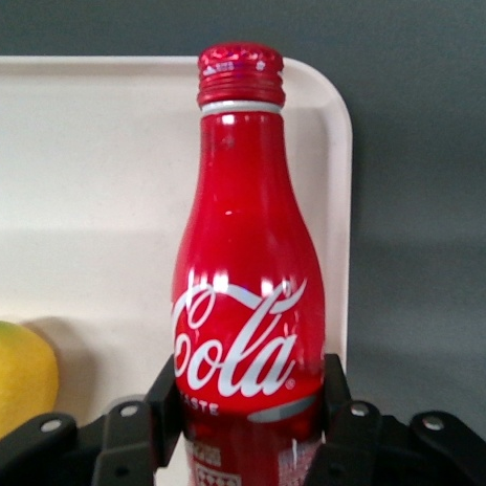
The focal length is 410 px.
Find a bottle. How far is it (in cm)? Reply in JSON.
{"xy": [247, 287], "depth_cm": 11.2}
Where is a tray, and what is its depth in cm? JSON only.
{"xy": [66, 169], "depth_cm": 19.3}
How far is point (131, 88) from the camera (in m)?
0.190
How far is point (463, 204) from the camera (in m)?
0.191
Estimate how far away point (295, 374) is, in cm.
11.7
